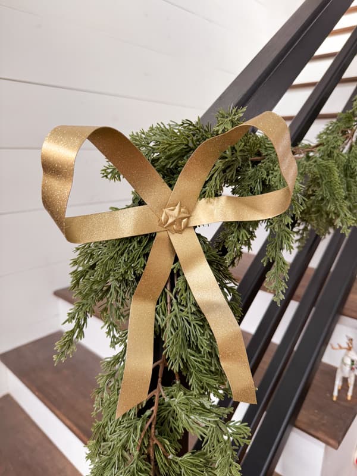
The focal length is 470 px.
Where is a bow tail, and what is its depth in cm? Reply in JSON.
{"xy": [144, 324], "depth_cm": 59.4}
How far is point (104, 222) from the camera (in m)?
0.58
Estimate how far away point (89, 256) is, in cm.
63.6
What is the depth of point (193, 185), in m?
0.61
